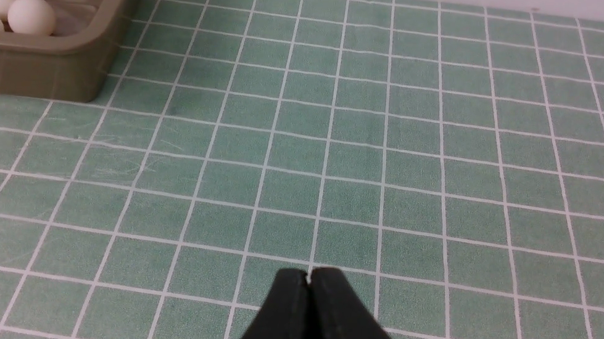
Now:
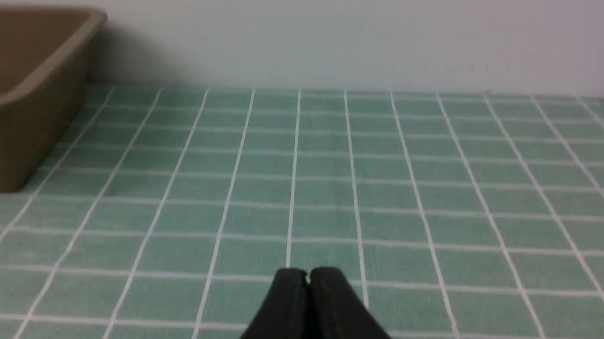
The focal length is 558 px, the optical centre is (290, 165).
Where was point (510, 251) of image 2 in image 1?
[509, 206]
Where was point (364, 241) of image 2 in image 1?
[387, 185]
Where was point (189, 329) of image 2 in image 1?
[239, 256]
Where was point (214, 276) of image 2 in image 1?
[259, 208]
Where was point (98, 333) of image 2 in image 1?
[170, 253]
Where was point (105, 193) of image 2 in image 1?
[168, 110]
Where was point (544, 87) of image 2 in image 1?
[595, 12]
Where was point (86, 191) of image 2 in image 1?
[151, 106]
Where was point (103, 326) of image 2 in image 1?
[173, 247]
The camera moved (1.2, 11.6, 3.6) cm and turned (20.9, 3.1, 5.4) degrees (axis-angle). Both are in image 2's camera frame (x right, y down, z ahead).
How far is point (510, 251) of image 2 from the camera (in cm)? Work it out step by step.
Same point in image 1: (509, 206)
Lens distortion: small
With the camera's turn undone = (509, 206) rotated by (-20.9, -3.1, -5.4) degrees = (506, 401)
Parallax in y = 401 - 251 = 150 px
Pixels from centre = 401 - 165 = 236 px
Depth = (focal length · move down - pixels from centre · move ahead) / parallax = (558 · 11.6 - 236 · 3.6) / 150 = (6472.8 - 849.6) / 150 = 5623.2 / 150 = 37.5 cm
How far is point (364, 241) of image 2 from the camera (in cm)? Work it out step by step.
Same point in image 1: (387, 185)
Lens distortion: small
With the camera's turn undone = (387, 185) rotated by (-20.9, -3.1, -5.4) degrees = (374, 391)
Parallax in y = 391 - 241 = 150 px
Pixels from centre = 391 - 165 = 226 px
Depth = (focal length · move down - pixels from centre · move ahead) / parallax = (558 · 11.6 - 226 · 3.6) / 150 = (6472.8 - 813.6) / 150 = 5659.2 / 150 = 37.7 cm
